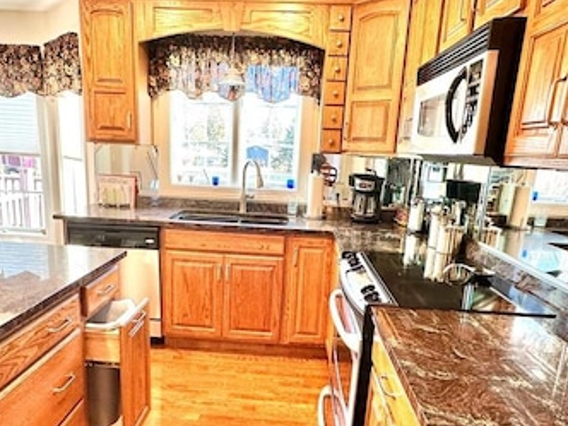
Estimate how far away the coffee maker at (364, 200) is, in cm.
307.8
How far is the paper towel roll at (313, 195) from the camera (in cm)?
316.1
